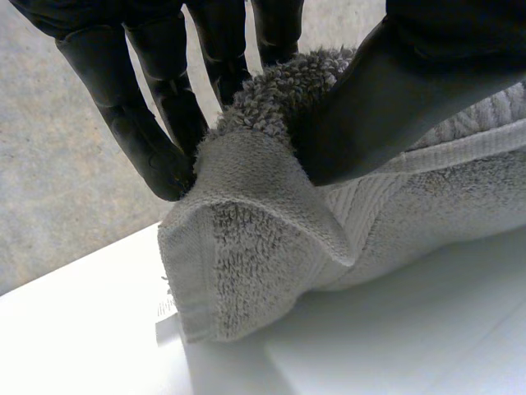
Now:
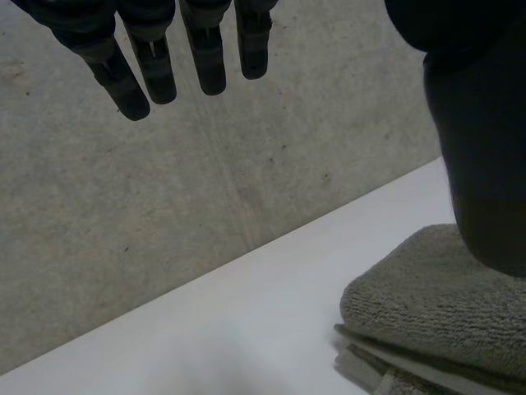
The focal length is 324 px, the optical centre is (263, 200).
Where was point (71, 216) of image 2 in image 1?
[104, 138]
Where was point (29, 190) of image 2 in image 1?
[67, 112]
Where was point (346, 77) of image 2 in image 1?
[349, 14]
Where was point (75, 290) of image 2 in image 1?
[110, 202]
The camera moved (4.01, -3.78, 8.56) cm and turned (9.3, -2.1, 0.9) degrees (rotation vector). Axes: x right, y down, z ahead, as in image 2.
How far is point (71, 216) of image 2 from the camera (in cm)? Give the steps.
Match in image 1: (104, 138)
Lens distortion: small
With the camera's turn undone = (104, 138) rotated by (-9.3, 2.1, -0.9) degrees = (120, 194)
Disparity in x = 120 - 71 = 49 px
Pixels from centre = 120 - 263 = -143 px
Depth = (focal length * move right - pixels from centre * move ahead) / disparity = (324 * 4.01 - (-143) * 8.56) / 49 = (1299.24 - (-1224.08)) / 49 = 2523.32 / 49 = 51.5 cm
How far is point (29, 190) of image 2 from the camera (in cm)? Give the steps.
Match in image 1: (67, 112)
Lens distortion: small
With the camera's turn undone = (67, 112) rotated by (-9.3, 2.1, -0.9) degrees = (87, 171)
Disparity in x = 87 - 29 = 58 px
Pixels from centre = 87 - 263 = -176 px
Depth = (focal length * move right - pixels from centre * move ahead) / disparity = (324 * 4.01 - (-176) * 8.56) / 58 = (1299.24 - (-1506.56)) / 58 = 2805.8 / 58 = 48.4 cm
